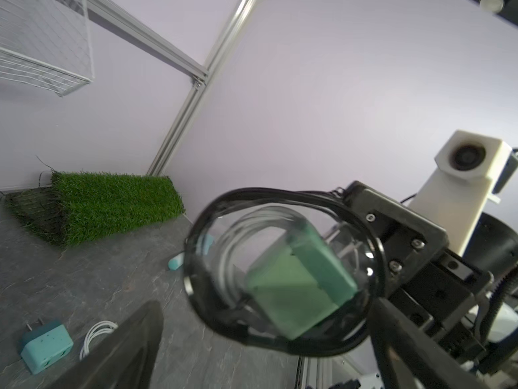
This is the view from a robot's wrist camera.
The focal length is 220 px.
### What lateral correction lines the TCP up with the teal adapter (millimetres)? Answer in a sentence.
The left-right offset of the teal adapter with respect to the end effector is 284 mm to the left.

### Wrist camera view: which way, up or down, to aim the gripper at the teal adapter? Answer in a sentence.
To line up on the teal adapter, the camera view shows the gripper should go down.

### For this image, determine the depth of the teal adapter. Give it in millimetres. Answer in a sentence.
The teal adapter lies at roughly 296 mm from the camera.

